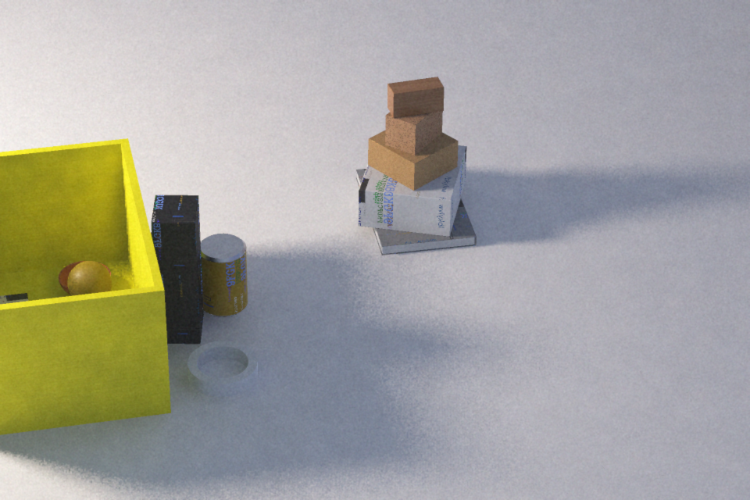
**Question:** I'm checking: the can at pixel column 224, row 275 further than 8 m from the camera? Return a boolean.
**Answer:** False

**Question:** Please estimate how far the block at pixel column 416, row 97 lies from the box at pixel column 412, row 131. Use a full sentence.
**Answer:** The block at pixel column 416, row 97 and the box at pixel column 412, row 131 sit about 0.05 m from each other.

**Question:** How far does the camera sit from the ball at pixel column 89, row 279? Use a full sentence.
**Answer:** Measured from the camera, the ball at pixel column 89, row 279 is 3.40 m away.

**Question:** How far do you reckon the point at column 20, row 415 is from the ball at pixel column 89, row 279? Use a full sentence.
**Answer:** In the real scene, the point at column 20, row 415 and the ball at pixel column 89, row 279 are separated by 0.27 m, point to point.

